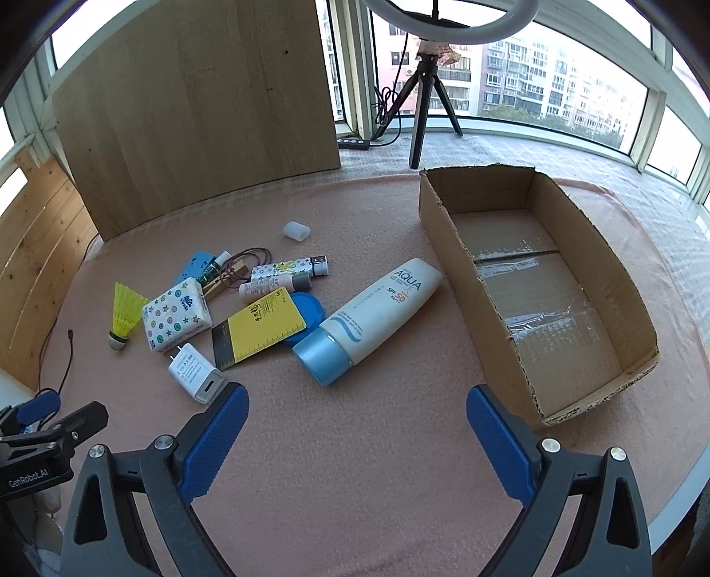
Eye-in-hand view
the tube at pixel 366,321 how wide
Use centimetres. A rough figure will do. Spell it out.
Four centimetres.
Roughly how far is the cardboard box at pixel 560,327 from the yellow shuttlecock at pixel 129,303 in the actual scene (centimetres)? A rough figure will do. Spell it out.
Forty-seven centimetres.
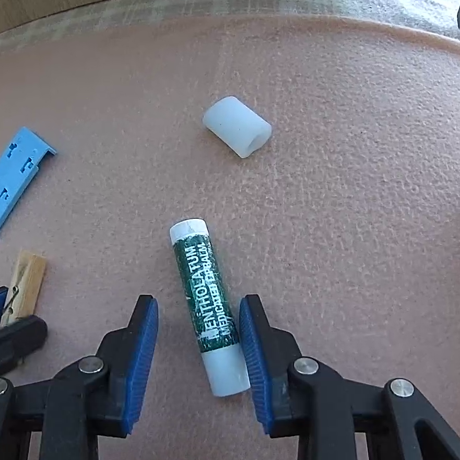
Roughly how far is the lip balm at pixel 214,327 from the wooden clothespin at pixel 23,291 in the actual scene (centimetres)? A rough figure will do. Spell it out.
Ten centimetres.
